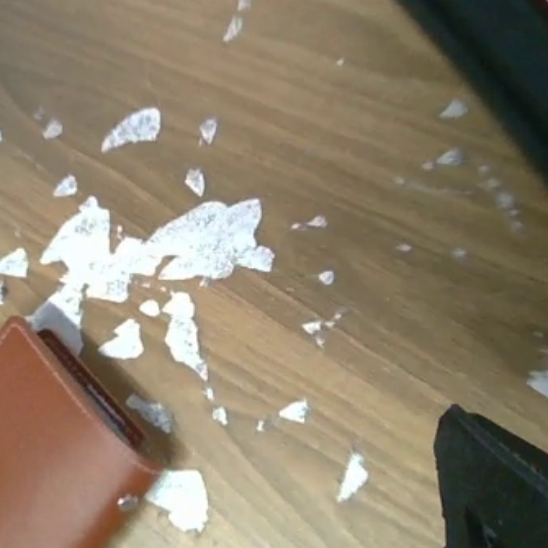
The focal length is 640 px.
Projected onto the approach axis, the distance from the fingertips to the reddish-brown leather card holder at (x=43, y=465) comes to 8.5 centimeters.
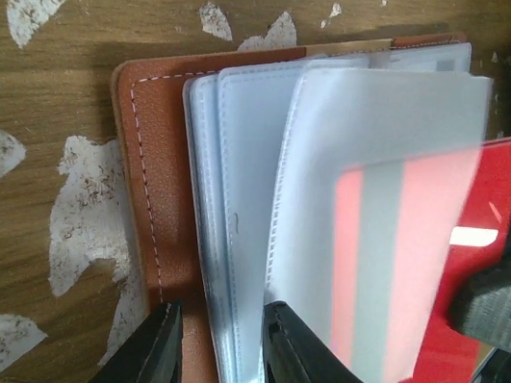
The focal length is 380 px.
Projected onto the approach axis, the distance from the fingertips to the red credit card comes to 1.1 centimeters.
